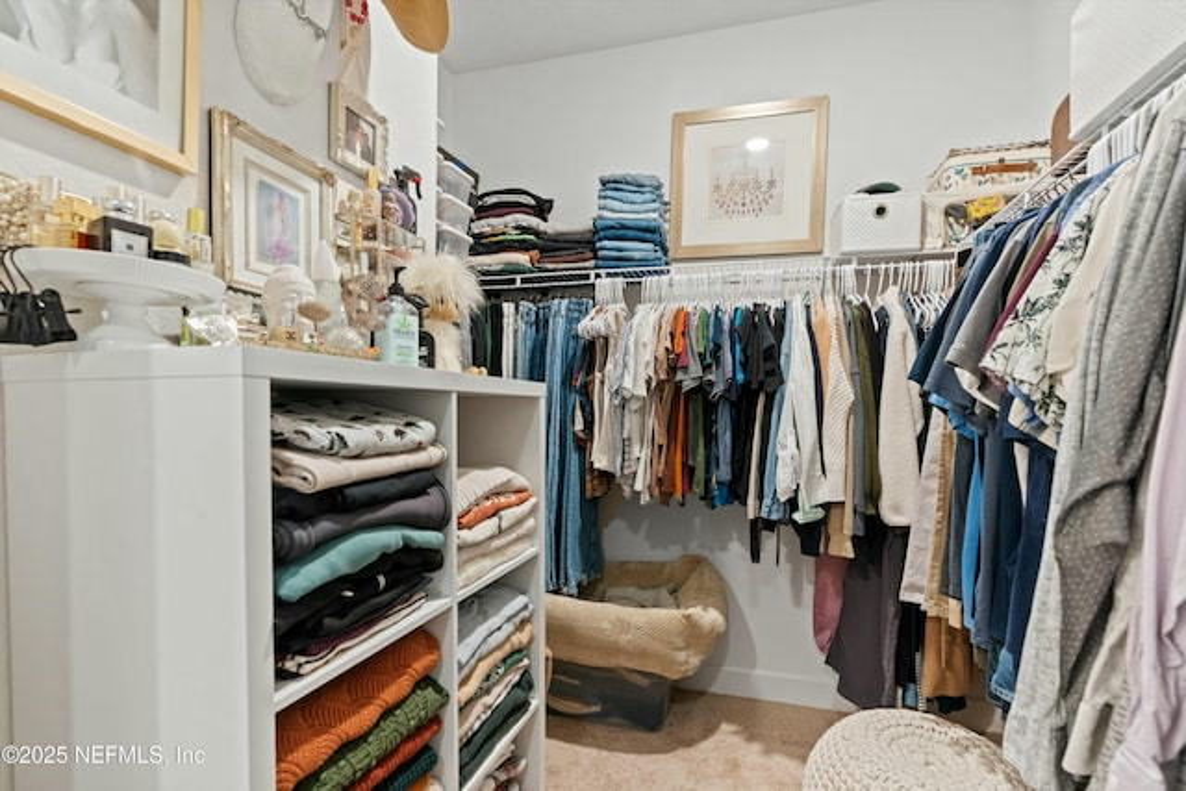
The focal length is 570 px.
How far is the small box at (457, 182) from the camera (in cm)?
218.2
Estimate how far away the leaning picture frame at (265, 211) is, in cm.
105.2
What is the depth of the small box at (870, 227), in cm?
190.4
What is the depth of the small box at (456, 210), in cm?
216.3
